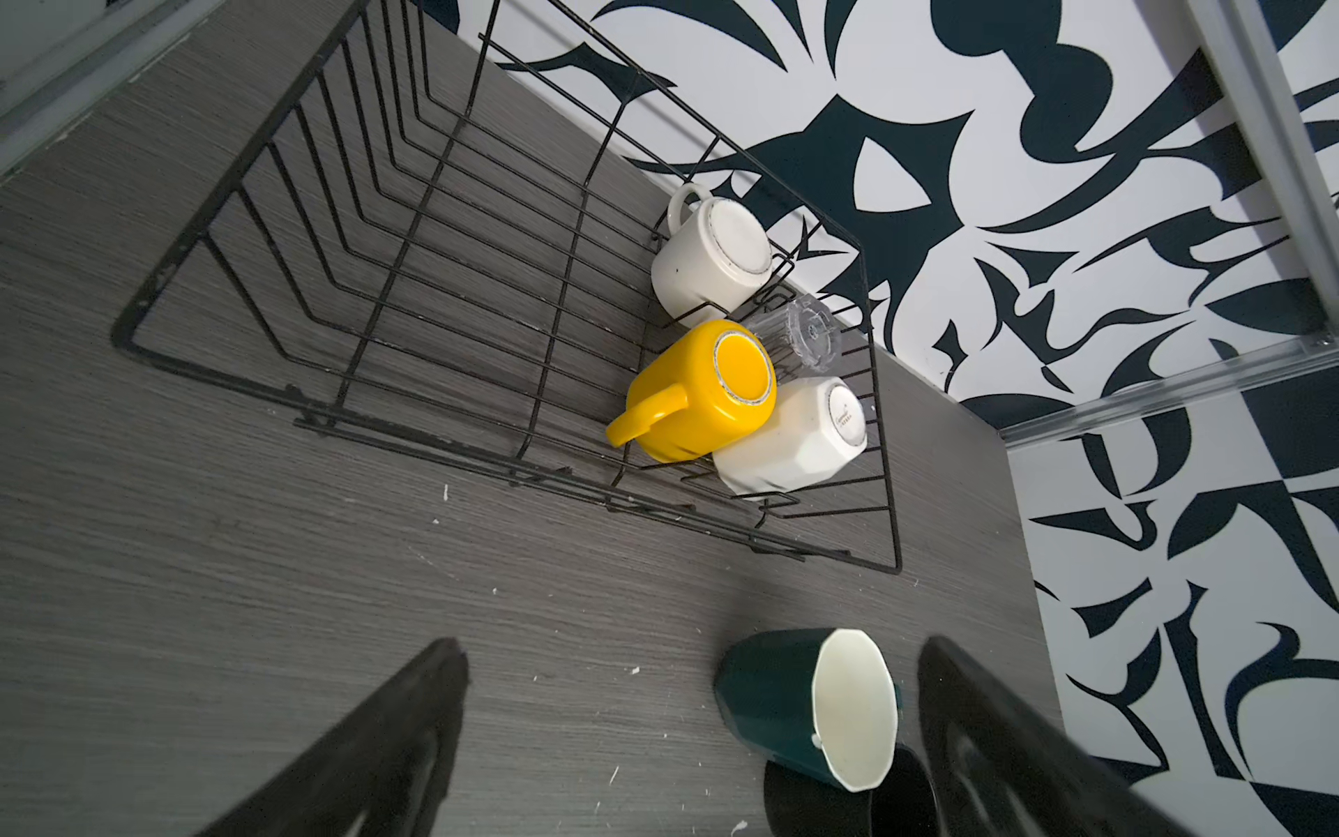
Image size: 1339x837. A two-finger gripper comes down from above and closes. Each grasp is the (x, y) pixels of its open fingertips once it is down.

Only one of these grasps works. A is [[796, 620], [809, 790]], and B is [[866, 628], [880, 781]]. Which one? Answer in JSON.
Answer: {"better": "A", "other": "slips"}

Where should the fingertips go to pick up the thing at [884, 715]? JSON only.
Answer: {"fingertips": [[803, 620], [814, 790]]}

